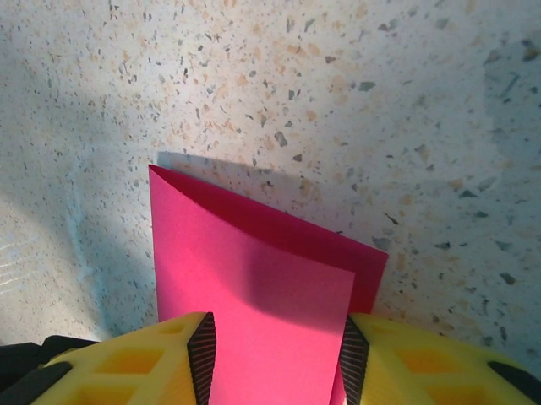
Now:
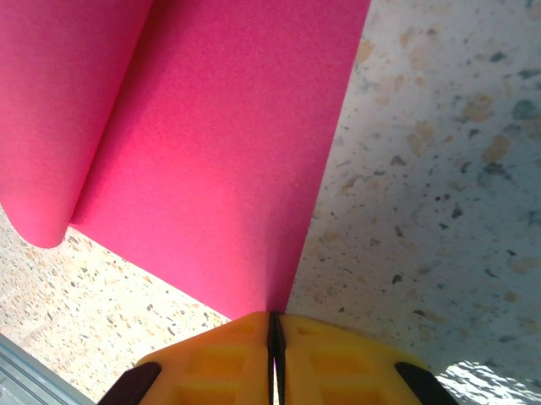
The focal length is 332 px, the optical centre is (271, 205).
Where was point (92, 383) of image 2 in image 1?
out of view
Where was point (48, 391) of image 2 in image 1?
out of view
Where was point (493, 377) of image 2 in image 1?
out of view
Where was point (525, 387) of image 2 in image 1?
out of view
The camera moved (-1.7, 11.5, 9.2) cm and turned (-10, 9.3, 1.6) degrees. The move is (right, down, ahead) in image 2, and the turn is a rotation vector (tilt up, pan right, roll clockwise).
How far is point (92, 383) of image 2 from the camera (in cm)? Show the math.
Match in image 1: out of view, so can't triangulate
Estimated depth ≈ 18.6 cm
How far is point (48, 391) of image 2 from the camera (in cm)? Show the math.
Match in image 1: out of view, so can't triangulate
Estimated depth ≈ 23.8 cm
